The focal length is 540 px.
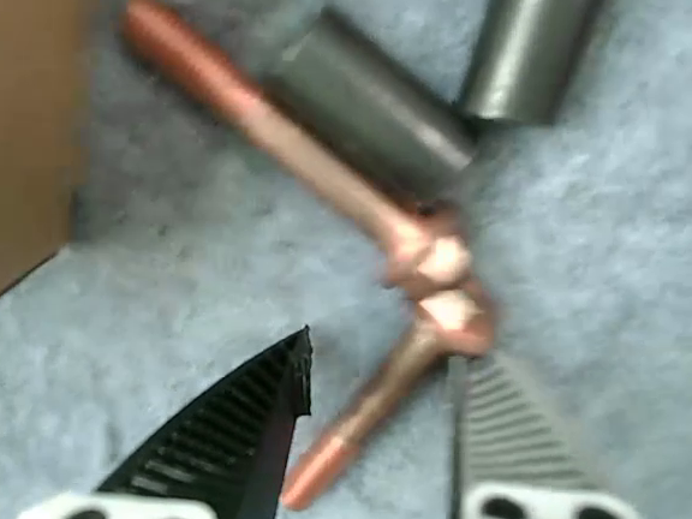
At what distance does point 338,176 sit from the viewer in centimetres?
10.6

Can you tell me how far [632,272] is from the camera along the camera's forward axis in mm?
112

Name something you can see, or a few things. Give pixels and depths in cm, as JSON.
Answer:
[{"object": "bolt", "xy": [364, 422], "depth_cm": 12.9}]

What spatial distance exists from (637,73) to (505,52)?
0.024 m

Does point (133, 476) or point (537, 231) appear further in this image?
point (537, 231)

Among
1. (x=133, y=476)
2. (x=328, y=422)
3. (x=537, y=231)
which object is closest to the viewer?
(x=133, y=476)

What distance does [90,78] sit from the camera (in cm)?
10.2

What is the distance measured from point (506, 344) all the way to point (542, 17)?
6.6 cm

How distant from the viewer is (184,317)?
121mm

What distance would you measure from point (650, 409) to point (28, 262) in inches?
5.53

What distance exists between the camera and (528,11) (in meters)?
0.093

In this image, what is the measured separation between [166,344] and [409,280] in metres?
0.058

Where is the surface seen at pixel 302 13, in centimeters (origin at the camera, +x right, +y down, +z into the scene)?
(-0.8, -4.3, 9.6)

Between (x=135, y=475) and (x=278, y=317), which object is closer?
(x=135, y=475)

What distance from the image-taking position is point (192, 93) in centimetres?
10.1

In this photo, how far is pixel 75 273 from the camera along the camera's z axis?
4.67 inches

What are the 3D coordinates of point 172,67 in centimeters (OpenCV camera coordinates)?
(-3.1, -3.5, 9.8)

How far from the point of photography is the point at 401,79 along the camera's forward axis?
3.90 inches
